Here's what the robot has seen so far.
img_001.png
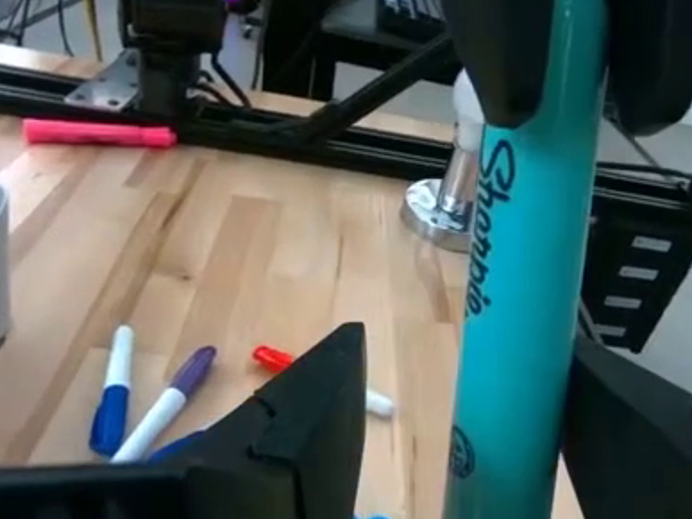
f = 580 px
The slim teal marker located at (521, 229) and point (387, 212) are 45 cm apart.
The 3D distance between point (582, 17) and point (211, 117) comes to 56 cm.
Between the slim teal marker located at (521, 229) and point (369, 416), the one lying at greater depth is point (369, 416).
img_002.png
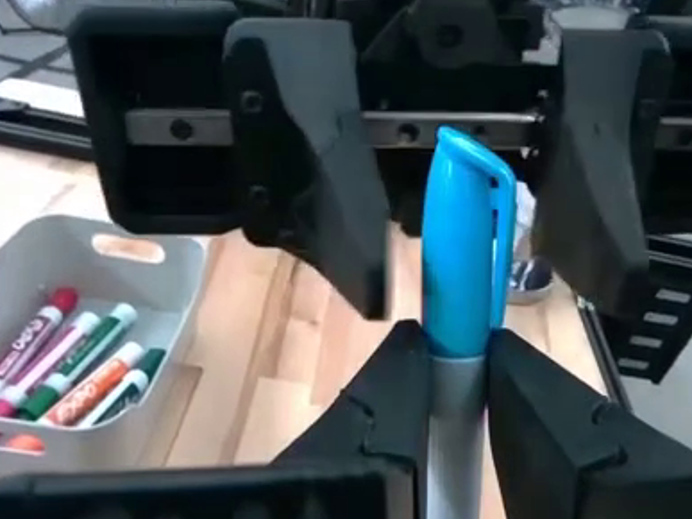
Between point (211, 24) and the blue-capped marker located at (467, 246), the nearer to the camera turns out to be the blue-capped marker located at (467, 246).
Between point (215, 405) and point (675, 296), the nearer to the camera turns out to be point (215, 405).
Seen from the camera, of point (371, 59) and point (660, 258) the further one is point (660, 258).
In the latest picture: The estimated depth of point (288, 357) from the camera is 62 cm.
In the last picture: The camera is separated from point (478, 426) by 10 cm.
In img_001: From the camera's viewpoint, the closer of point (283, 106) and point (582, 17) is point (582, 17).
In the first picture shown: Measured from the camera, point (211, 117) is 59 cm away.
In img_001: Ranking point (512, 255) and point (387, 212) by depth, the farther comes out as point (387, 212).
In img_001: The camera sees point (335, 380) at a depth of 8 cm.
